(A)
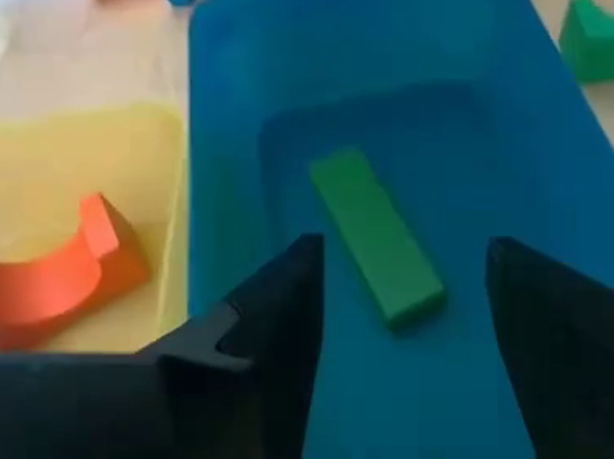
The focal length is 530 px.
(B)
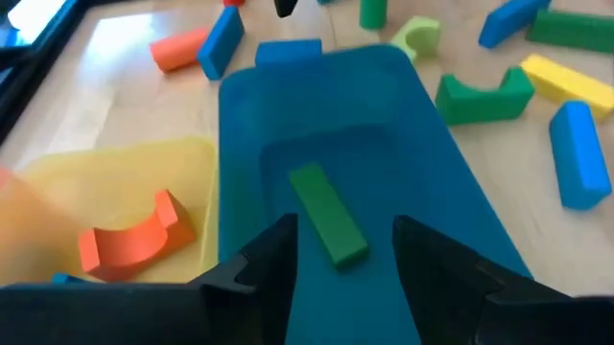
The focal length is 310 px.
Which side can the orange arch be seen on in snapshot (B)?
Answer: left
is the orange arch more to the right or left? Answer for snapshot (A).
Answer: left
